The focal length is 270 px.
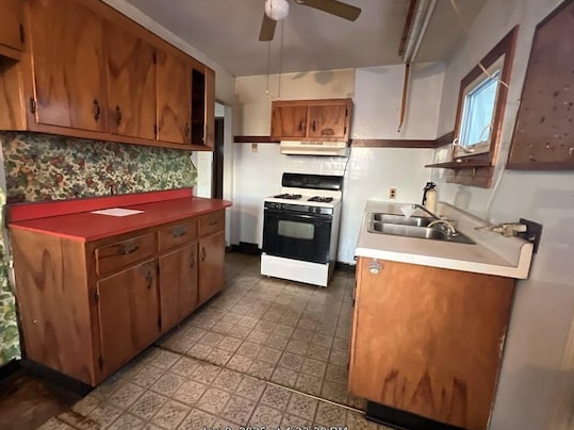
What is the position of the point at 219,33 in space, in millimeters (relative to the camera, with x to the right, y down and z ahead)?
(-622, -1663, 2418)

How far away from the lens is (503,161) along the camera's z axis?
145cm

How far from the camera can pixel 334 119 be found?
3056mm

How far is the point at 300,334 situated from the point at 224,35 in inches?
107

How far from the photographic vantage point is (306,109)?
123 inches

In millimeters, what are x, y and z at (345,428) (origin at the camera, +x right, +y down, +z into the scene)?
(292, 1084, 1411)

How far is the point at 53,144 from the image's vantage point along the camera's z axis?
160cm

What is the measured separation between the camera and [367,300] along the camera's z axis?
1.36 m

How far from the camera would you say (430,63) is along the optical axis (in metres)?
3.03

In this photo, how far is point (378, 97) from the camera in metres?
3.24

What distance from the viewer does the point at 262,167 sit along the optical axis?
3.77 metres

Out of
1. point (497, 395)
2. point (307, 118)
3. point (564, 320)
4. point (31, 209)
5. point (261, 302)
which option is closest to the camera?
point (564, 320)

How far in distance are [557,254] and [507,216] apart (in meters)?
0.41

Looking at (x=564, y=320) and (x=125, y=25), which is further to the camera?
(x=125, y=25)

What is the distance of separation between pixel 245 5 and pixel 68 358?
2542 mm

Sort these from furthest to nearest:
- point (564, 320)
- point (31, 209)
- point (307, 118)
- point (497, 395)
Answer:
1. point (307, 118)
2. point (31, 209)
3. point (497, 395)
4. point (564, 320)

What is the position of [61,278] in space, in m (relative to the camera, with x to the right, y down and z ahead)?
(-1.16, 0.32, 1.33)

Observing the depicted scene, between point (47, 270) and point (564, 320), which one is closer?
point (564, 320)

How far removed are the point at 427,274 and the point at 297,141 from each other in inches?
90.1

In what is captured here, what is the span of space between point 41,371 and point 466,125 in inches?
132

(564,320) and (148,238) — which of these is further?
(148,238)

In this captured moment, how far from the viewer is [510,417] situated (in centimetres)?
114

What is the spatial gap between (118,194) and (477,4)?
116 inches
